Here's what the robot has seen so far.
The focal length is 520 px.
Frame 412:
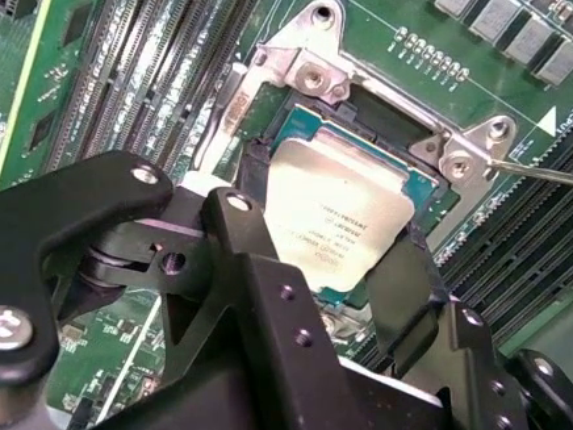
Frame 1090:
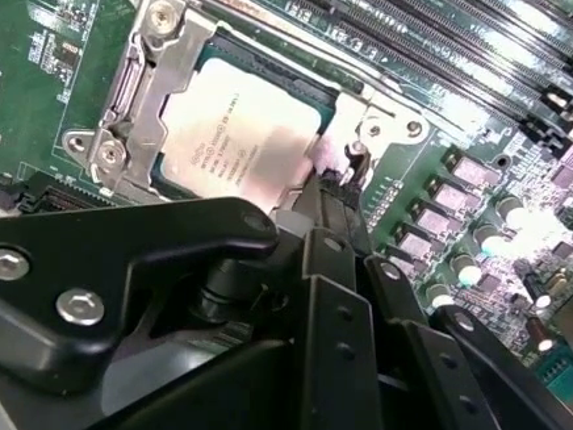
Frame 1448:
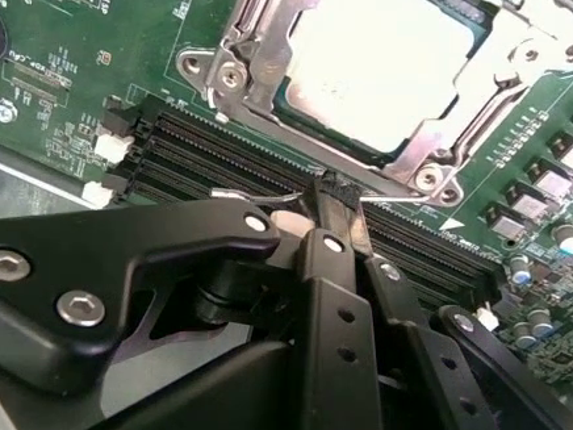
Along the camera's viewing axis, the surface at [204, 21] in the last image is 15 cm out.
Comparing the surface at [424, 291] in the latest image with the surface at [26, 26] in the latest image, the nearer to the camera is the surface at [26, 26] in the latest image.
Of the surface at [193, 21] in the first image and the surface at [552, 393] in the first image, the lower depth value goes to the surface at [552, 393] in the first image.
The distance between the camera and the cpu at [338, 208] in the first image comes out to 14 cm.
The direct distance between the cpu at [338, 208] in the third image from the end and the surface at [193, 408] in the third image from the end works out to 9 cm.
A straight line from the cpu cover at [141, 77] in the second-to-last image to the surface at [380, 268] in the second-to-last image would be 9 cm long.
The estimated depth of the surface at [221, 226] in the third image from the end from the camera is 10 cm.
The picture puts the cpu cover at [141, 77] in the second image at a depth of 16 cm.
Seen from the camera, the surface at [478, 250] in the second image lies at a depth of 18 cm.
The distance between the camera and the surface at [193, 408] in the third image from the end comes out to 7 cm.
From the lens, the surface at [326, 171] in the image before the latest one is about 16 cm away.
